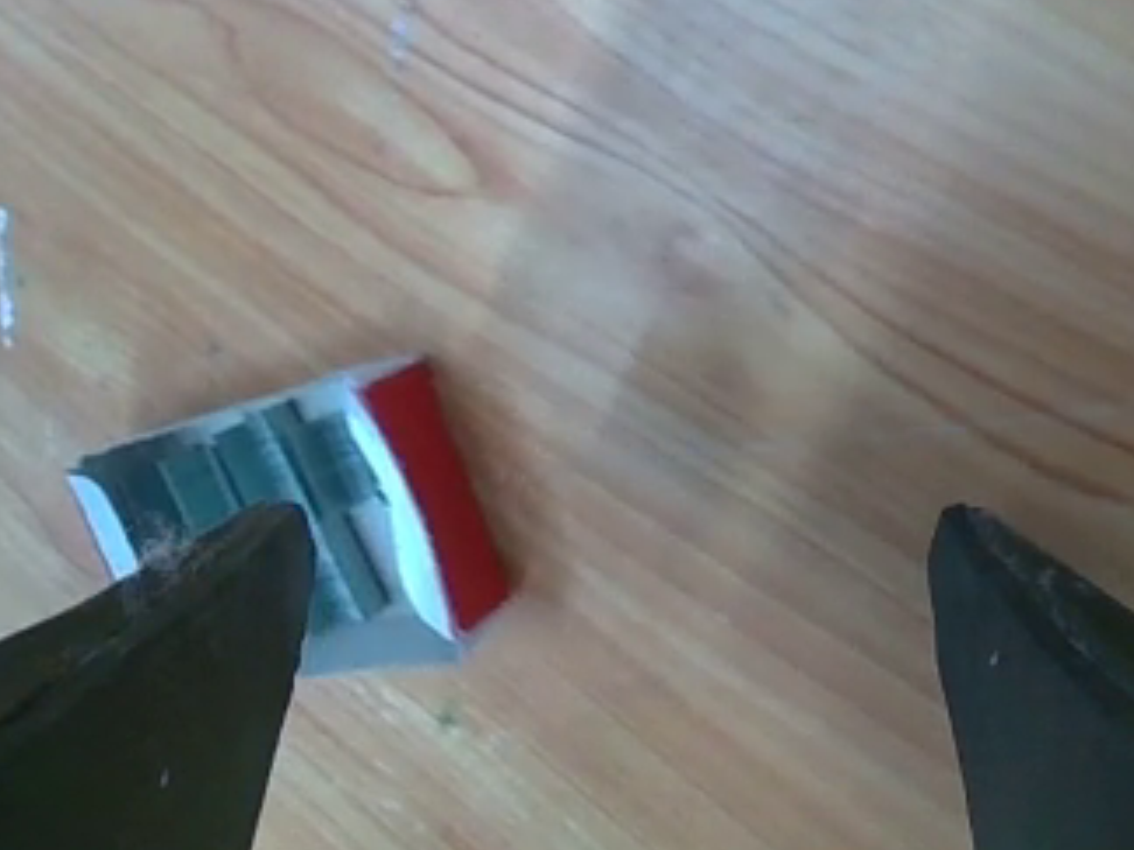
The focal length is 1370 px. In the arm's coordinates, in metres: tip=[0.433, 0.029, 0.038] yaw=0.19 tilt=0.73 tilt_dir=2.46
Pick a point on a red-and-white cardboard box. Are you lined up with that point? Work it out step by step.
Red-and-white cardboard box: at (425, 536)
Spot straight below the gripper: (710, 472)
Offset right in the image: about -0.036 m
Offset up in the image: about -0.012 m
Image right, in the arm's axes = (cos(yaw), sin(yaw)) = (cos(0.19), sin(0.19)) = (0.982, 0.189)
Image up, in the arm's axes = (-sin(yaw), cos(yaw)) = (-0.189, 0.982)
Move = offset right * image right + offset up * image up = -0.036 * (0.982, 0.189) + (-0.012) * (-0.189, 0.982) = (-0.033, -0.019) m
Goal = tip + move = (0.433, 0.029) + (-0.033, -0.019) = (0.400, 0.010) m
Distance to move = sqrt((-0.033)^2 + (-0.019)^2) = 0.038 m
Lined up (within 0.02 m)? 0.038 >= 0.02, so no
